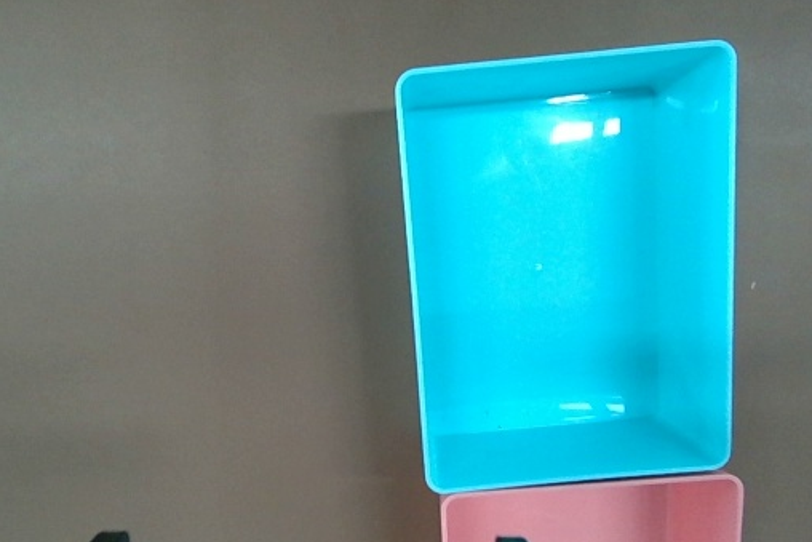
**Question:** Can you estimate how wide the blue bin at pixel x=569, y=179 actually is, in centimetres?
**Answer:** 25 cm.

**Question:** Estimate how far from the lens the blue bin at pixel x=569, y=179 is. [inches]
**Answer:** 22 in.

